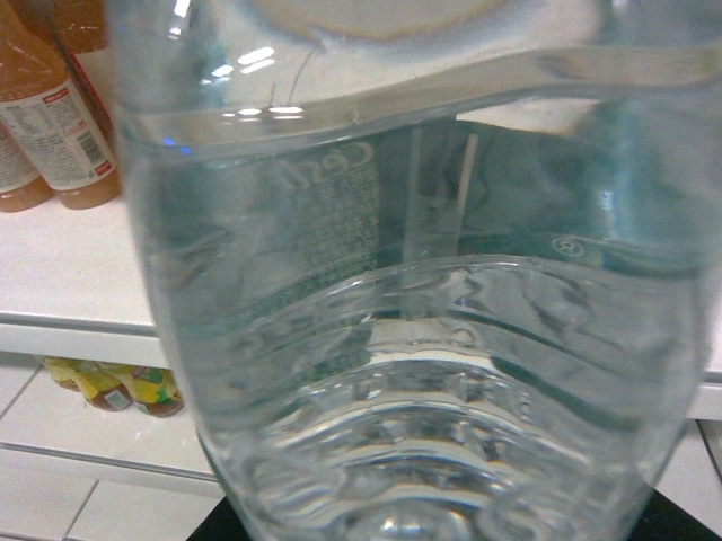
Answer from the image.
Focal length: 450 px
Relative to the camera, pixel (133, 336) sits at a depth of 31.4cm.
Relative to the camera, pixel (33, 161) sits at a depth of 38.7cm.
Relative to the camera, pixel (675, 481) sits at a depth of 49.3cm.
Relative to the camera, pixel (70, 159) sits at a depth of 38.5cm.
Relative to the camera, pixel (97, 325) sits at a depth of 33.0cm.
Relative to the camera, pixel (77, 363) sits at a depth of 53.9cm.
